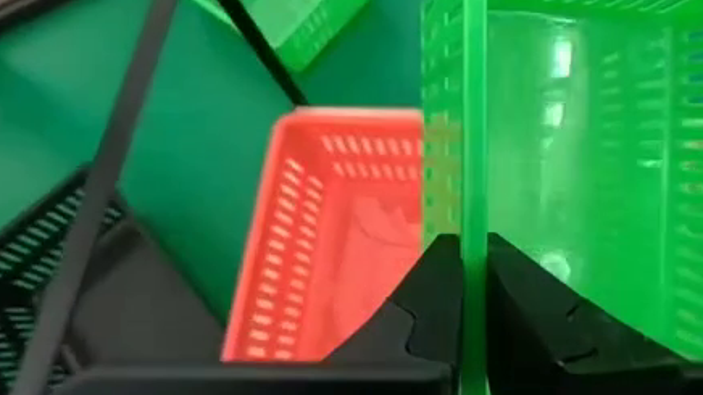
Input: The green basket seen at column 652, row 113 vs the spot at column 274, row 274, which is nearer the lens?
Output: the green basket seen at column 652, row 113
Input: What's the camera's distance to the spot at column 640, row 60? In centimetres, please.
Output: approx. 17.8 cm
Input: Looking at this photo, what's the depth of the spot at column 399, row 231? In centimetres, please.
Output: approx. 30.0 cm
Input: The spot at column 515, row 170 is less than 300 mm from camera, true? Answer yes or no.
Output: yes
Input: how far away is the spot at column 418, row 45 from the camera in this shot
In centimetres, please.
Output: approx. 36.4 cm
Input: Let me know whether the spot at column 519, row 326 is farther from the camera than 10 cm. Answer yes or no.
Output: no
